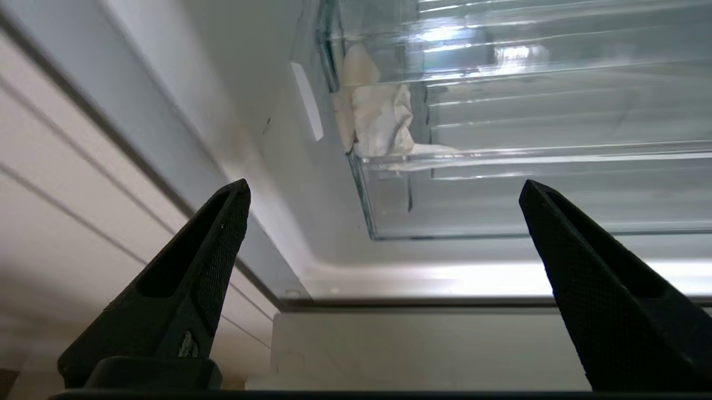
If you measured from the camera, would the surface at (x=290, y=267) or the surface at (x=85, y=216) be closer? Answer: the surface at (x=85, y=216)
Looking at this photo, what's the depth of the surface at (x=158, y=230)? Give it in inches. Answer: approximately 10.7in
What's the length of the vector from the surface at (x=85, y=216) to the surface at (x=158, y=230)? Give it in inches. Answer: approximately 2.2in
